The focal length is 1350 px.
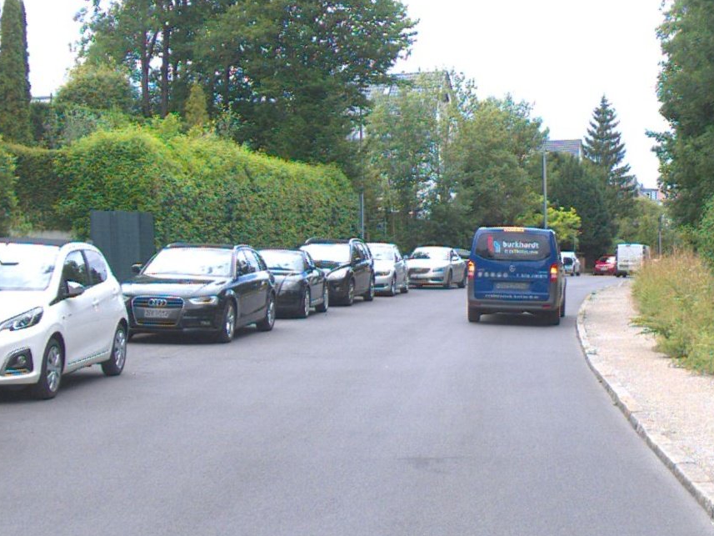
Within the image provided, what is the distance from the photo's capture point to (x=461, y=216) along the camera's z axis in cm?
7519

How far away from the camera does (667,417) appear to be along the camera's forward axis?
38.4 ft

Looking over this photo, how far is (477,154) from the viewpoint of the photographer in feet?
256

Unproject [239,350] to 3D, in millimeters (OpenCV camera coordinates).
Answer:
(-1643, 1102, 19084)

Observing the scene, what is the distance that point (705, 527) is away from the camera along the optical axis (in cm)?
734

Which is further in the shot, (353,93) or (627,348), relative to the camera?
(353,93)

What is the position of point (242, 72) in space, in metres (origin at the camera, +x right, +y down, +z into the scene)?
(-4.31, -6.99, 50.88)

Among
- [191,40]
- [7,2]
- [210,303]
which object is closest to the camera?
[210,303]

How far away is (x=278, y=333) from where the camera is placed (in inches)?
910

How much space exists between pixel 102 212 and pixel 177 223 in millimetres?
1629

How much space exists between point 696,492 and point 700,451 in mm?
1317

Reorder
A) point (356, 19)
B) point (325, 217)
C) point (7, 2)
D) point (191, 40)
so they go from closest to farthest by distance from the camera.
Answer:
point (7, 2) < point (325, 217) < point (356, 19) < point (191, 40)

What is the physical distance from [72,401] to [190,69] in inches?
1502

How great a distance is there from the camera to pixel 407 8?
52111 mm

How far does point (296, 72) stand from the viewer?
157 feet

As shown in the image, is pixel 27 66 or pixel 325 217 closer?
pixel 27 66

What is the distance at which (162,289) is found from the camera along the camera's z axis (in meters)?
20.0

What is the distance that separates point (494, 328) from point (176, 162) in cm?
874

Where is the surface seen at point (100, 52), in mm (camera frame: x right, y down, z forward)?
(-9266, -7440, 49485)

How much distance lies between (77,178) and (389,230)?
152 feet

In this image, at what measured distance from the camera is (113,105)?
1630 inches

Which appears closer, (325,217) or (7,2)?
(7,2)

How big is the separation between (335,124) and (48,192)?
774 inches
